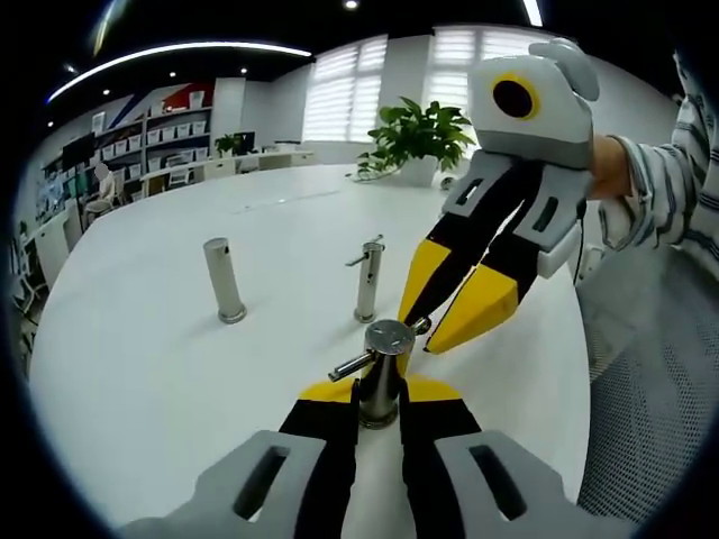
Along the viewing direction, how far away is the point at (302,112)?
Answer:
3.45 m
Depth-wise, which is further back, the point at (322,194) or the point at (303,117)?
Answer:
the point at (303,117)
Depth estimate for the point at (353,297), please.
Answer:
0.22 m
